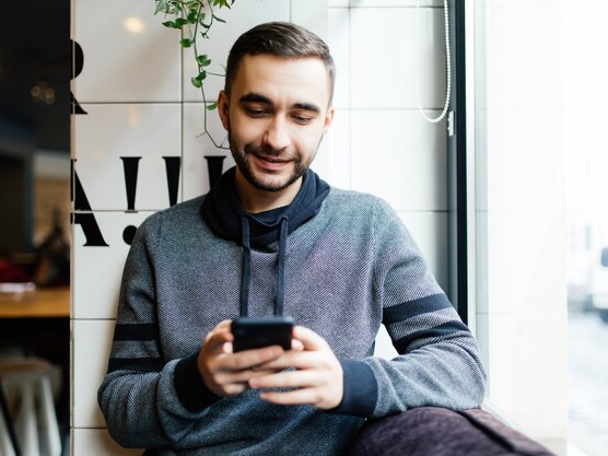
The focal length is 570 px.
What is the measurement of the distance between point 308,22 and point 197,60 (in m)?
0.36

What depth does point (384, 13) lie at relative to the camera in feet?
5.72

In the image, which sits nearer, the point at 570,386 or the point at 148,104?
the point at 570,386

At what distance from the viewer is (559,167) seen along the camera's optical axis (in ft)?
4.11

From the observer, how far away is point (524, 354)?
1430mm

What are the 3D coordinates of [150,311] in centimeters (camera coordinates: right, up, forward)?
(-37, -20, 138)

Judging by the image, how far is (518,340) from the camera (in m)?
1.46

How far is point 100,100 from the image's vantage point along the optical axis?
172 cm

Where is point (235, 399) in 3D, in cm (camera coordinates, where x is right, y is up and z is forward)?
(-16, -39, 131)

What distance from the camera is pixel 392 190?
5.73 ft

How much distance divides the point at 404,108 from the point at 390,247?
0.56 meters

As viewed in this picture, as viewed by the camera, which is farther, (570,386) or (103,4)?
(103,4)

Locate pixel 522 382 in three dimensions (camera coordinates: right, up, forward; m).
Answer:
(0.55, -0.39, 1.45)

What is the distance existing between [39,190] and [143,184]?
699mm

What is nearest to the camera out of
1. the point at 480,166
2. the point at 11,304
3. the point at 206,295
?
the point at 206,295

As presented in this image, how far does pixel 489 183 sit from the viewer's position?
1.61 metres

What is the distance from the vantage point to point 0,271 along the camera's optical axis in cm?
229

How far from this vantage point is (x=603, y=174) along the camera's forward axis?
107 centimetres

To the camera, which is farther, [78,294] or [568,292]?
[78,294]

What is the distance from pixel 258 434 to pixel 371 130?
940 millimetres

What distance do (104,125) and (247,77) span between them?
2.08ft

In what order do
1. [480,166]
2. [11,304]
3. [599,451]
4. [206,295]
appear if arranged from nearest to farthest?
[599,451] < [206,295] < [480,166] < [11,304]

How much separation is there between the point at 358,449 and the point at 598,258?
58 centimetres
